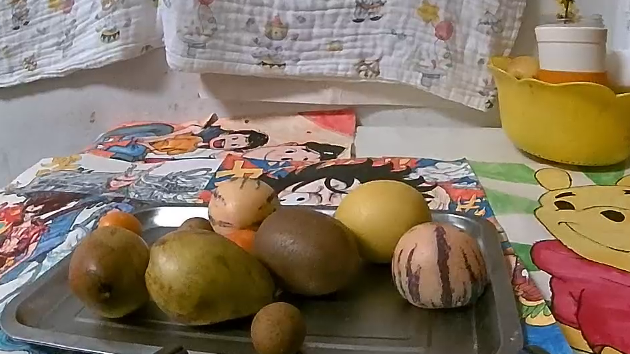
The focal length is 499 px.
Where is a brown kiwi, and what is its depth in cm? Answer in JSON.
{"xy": [306, 251], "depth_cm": 27.8}
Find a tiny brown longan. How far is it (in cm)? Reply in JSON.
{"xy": [278, 330], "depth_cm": 23.2}
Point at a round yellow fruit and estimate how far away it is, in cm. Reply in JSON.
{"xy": [384, 220], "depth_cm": 30.7}
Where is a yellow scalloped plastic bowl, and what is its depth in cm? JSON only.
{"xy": [574, 123], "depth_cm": 45.9}
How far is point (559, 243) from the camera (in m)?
0.351
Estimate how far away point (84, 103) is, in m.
0.684
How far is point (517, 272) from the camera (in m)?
0.294
